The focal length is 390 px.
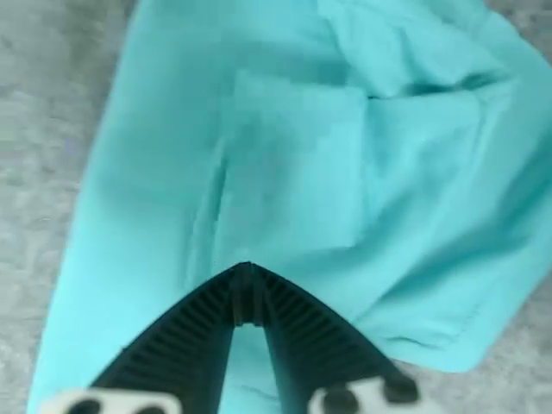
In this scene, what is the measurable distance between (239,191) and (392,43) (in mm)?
78

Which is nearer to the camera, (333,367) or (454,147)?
(333,367)

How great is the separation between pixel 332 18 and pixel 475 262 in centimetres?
10.9

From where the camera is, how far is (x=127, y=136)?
0.154m

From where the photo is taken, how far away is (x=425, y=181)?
0.494ft

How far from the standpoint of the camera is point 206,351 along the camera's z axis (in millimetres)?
92

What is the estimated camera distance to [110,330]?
7.09 inches

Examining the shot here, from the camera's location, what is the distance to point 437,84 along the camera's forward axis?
14.0 cm

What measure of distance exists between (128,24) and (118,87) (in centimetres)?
2.3

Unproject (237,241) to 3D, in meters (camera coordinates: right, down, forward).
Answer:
(-0.016, 0.014, 0.163)

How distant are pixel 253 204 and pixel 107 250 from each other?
6.8 cm

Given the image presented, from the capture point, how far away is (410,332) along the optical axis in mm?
169

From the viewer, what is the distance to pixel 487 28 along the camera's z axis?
13.4cm

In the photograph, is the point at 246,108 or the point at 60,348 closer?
the point at 246,108

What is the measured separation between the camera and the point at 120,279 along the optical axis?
173mm

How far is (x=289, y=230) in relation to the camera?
0.526 ft

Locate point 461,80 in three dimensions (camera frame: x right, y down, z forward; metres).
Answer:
(0.066, -0.045, 0.139)

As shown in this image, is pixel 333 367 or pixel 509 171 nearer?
pixel 333 367

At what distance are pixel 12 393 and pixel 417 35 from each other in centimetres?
24.6

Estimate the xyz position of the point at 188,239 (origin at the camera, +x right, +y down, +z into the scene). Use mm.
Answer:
(-36, 13, 165)

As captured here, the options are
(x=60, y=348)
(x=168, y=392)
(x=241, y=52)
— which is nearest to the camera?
(x=168, y=392)

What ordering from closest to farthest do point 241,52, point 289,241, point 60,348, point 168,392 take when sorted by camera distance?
point 168,392 → point 241,52 → point 289,241 → point 60,348

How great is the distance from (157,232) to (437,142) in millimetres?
118
